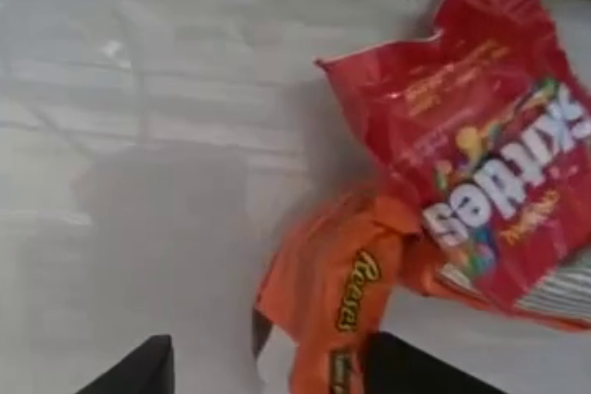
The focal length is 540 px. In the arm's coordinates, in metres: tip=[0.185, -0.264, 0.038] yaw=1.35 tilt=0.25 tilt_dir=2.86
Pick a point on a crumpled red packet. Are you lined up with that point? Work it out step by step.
Crumpled red packet: at (496, 157)
Where the gripper would land: (266, 339)
Offset right in the picture ≈ 0.054 m
Offset up in the picture ≈ 0.044 m
Picture right, in the arm's axes = (cos(yaw), sin(yaw)) = (cos(1.35), sin(1.35)) = (0.219, 0.976)
Picture up, in the arm's axes = (-sin(yaw), cos(yaw)) = (-0.976, 0.219)
Move = offset right · picture right + offset up · picture up = 0.054 · (0.219, 0.976) + 0.044 · (-0.976, 0.219) = (-0.031, 0.062) m
Goal = tip + move = (0.185, -0.264) + (-0.031, 0.062) = (0.154, -0.202) m
Distance to move = √((-0.031)² + 0.062²) = 0.069 m
Lined up (within 0.02 m)? 0.069 ≥ 0.02, so no
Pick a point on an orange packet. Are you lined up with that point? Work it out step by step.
Orange packet: at (333, 314)
Where the gripper would land: (266, 339)
Offset right in the picture ≈ 0.012 m
Offset up in the picture ≈ 0.010 m
Picture right, in the arm's axes = (cos(yaw), sin(yaw)) = (cos(1.35), sin(1.35)) = (0.219, 0.976)
Picture up, in the arm's axes = (-sin(yaw), cos(yaw)) = (-0.976, 0.219)
Move = offset right · picture right + offset up · picture up = 0.012 · (0.219, 0.976) + 0.010 · (-0.976, 0.219) = (-0.007, 0.014) m
Goal = tip + move = (0.185, -0.264) + (-0.007, 0.014) = (0.178, -0.250) m
Distance to move = √((-0.007)² + 0.014²) = 0.016 m
Lined up (within 0.02 m)? 0.016 < 0.02, so yes
